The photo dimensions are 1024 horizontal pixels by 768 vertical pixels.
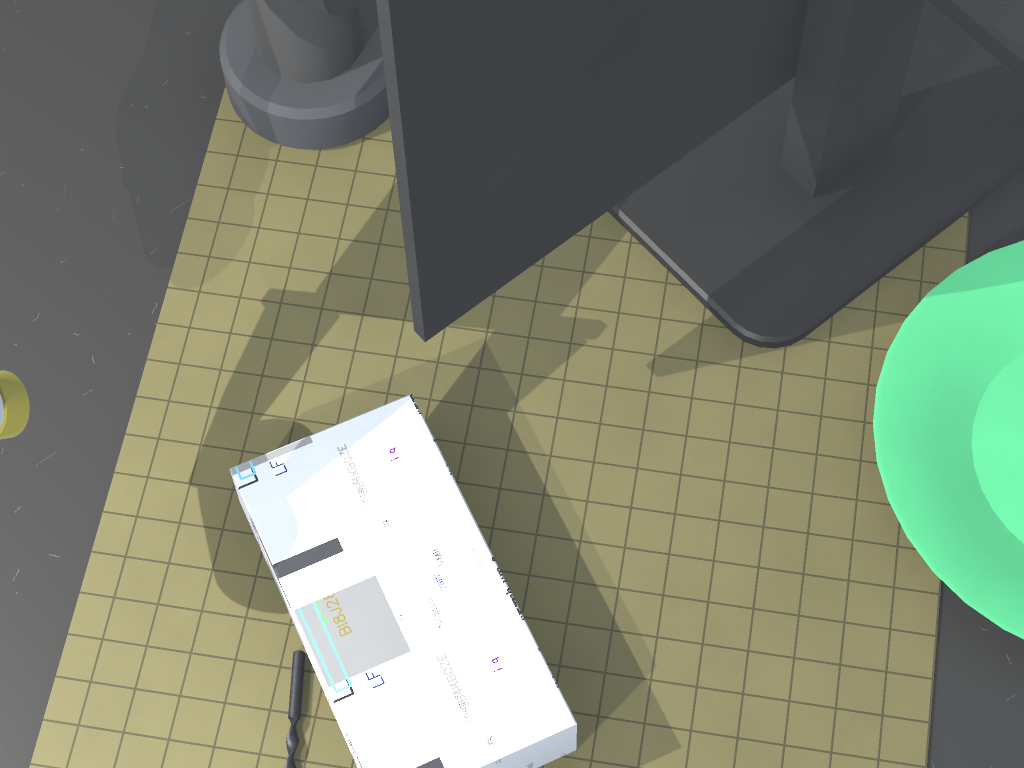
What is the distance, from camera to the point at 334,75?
1.090 meters

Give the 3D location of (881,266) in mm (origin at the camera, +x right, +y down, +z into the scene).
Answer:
(187, -59, 1060)

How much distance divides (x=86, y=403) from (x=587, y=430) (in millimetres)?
250

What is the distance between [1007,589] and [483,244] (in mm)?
292

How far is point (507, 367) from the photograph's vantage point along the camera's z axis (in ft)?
3.435

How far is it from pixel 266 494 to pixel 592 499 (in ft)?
0.517

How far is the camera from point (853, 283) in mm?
1055

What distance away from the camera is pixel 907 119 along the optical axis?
3.617 feet

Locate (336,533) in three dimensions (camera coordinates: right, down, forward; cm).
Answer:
(-8.1, 6.9, 96.4)

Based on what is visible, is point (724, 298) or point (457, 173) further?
point (724, 298)

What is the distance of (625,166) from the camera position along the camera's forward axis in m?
0.967

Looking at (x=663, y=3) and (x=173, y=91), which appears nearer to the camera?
(x=663, y=3)

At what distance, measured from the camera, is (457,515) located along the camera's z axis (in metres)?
0.967

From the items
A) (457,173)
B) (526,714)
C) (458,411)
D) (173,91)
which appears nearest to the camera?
(457,173)

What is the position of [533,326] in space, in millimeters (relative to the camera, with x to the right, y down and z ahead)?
(11, -29, 1058)

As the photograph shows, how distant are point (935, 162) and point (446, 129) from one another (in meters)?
0.356

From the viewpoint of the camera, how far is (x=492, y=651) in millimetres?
935

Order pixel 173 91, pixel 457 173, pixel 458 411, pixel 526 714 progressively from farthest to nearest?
pixel 173 91 → pixel 458 411 → pixel 526 714 → pixel 457 173

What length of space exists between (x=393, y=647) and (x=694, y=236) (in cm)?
27.7

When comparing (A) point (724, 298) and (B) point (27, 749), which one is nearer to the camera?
(B) point (27, 749)

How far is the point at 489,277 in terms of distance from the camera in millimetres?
954

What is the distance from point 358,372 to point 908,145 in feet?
1.022

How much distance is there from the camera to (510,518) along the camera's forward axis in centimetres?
100.7
